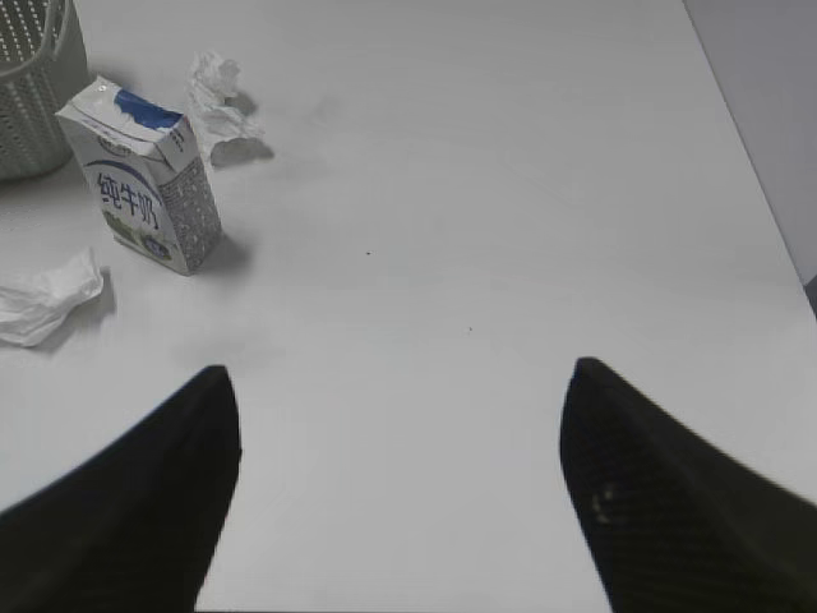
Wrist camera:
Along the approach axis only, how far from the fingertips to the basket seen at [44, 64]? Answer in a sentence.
Counting only the direction the gripper points, the basket seen at [44, 64] is ahead of the jaw tips by 32 centimeters.

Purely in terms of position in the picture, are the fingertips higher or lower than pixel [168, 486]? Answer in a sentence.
In the picture, the fingertips appear higher than pixel [168, 486].

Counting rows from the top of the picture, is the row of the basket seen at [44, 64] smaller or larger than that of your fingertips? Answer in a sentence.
The row number is smaller for the basket seen at [44, 64].

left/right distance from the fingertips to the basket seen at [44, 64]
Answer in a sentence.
Compared with the fingertips, the basket seen at [44, 64] sits off to the side by 22 centimeters left.

